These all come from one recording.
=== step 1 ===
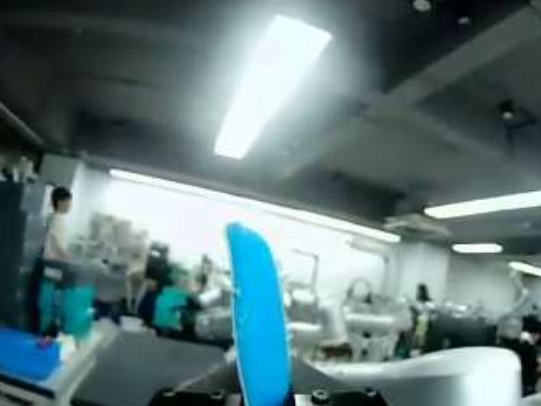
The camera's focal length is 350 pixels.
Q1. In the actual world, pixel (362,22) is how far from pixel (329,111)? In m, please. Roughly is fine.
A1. 1.2 m

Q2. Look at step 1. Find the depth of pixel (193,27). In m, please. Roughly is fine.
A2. 2.5 m

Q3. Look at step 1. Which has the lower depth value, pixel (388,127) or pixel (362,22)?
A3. Pixel (362,22)

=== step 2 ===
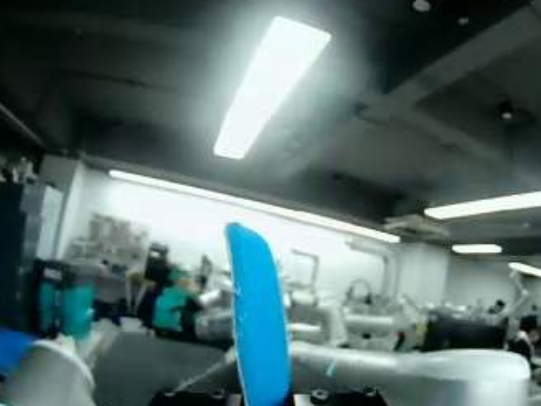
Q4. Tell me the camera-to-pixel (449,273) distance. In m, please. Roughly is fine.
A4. 5.8 m

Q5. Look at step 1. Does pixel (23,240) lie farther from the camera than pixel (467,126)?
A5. No

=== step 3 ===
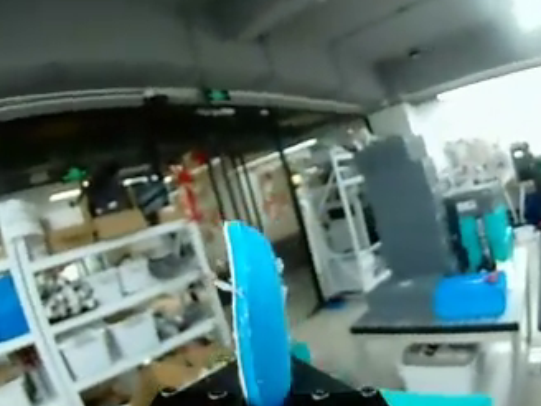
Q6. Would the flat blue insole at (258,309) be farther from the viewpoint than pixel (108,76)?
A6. No

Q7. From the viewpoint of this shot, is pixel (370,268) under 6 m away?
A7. Yes

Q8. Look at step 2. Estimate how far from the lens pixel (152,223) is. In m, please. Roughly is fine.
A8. 5.7 m

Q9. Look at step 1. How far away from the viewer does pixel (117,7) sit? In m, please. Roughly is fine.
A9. 2.3 m

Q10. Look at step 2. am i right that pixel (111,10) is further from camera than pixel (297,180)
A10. No

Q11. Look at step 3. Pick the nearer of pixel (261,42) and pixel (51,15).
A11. Pixel (51,15)

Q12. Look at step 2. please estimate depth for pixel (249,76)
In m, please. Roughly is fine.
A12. 2.0 m

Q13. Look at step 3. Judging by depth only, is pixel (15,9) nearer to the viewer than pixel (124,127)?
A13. Yes

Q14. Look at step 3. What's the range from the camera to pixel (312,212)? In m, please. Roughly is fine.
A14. 4.3 m

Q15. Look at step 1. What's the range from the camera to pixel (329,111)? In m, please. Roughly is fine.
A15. 3.4 m

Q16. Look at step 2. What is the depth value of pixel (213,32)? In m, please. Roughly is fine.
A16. 2.6 m

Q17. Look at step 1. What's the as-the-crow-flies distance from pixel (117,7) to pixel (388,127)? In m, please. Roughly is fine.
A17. 2.9 m

